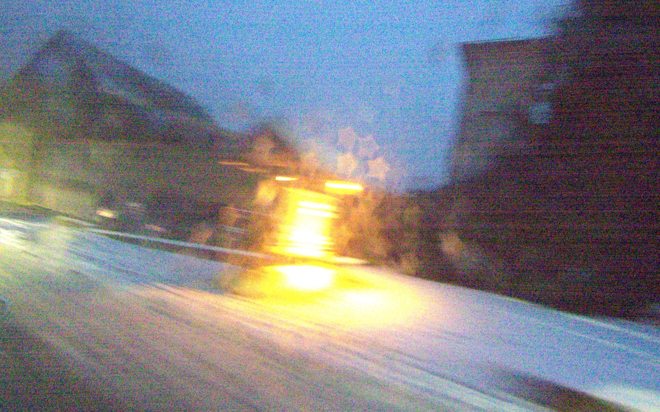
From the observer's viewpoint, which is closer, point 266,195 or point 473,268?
point 473,268

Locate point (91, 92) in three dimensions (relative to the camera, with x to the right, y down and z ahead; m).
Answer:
(-12.00, -5.93, 17.01)

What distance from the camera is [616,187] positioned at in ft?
26.4

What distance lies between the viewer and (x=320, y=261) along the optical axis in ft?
23.6

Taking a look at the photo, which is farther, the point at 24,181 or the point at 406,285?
the point at 24,181

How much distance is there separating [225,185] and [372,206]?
236 inches

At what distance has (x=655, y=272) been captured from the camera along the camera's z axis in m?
7.67

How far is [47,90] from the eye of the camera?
18366 mm

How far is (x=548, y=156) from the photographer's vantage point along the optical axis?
9.43 meters

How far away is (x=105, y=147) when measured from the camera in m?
17.1

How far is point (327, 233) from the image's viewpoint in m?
7.16

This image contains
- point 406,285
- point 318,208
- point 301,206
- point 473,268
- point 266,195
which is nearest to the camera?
point 301,206

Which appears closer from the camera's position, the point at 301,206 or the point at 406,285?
the point at 301,206

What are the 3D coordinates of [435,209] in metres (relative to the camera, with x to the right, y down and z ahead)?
(2.82, -0.14, 9.17)

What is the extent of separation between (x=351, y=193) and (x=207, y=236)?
5.06 metres

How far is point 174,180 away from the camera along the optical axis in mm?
14345

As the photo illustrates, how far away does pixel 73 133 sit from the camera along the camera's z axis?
17315 millimetres

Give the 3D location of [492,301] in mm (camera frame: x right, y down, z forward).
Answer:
(3284, 1696, 6909)

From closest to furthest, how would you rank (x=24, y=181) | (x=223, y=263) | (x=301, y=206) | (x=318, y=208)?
(x=301, y=206), (x=318, y=208), (x=223, y=263), (x=24, y=181)

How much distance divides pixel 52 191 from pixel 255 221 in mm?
16523

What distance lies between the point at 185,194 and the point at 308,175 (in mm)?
10322

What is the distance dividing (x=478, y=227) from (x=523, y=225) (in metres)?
1.26

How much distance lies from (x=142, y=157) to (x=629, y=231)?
1712 cm
